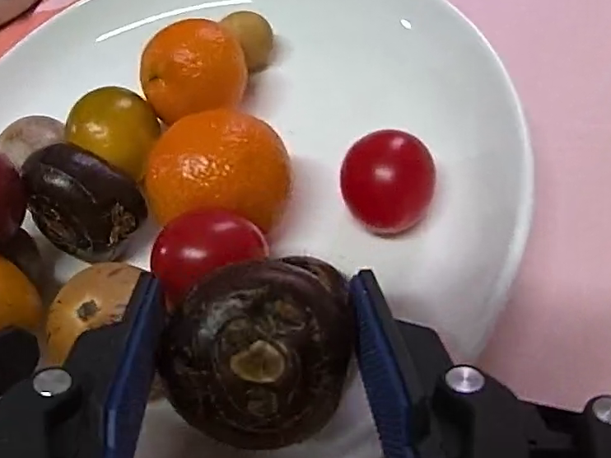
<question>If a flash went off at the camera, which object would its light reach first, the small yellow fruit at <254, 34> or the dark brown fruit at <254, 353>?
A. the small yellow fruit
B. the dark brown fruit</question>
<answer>B</answer>
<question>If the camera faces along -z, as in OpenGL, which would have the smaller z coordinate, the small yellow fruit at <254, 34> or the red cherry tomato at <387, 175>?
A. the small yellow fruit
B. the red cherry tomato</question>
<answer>A</answer>
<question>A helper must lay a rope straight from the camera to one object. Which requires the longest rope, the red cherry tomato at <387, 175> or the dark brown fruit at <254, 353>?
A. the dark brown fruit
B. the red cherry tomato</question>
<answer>B</answer>
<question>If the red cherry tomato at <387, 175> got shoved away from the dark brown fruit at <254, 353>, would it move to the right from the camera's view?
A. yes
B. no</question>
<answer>A</answer>
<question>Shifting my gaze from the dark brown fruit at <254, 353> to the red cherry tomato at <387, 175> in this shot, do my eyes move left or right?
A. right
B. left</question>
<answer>A</answer>
